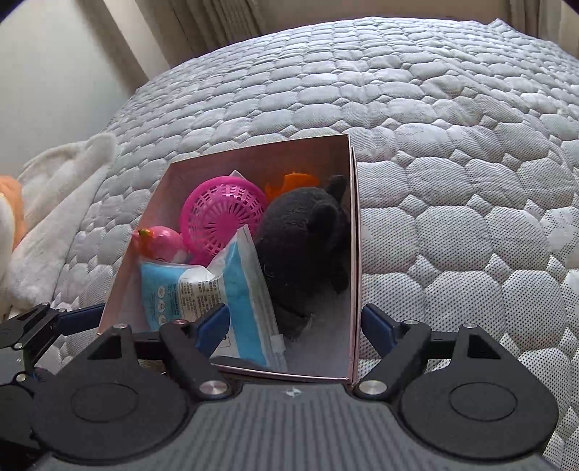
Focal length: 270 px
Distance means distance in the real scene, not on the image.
Euclidean point (413, 263)–point (214, 331): 16.3 centimetres
straight-line distance point (395, 183) to point (96, 175): 55.2 centimetres
est. distance point (71, 173) to point (66, 211): 11.2 centimetres
camera-to-point (413, 263) distance: 20.5 centimetres
point (395, 183) camera range: 25.8 centimetres
point (66, 211) distance from lens: 36.2 centimetres
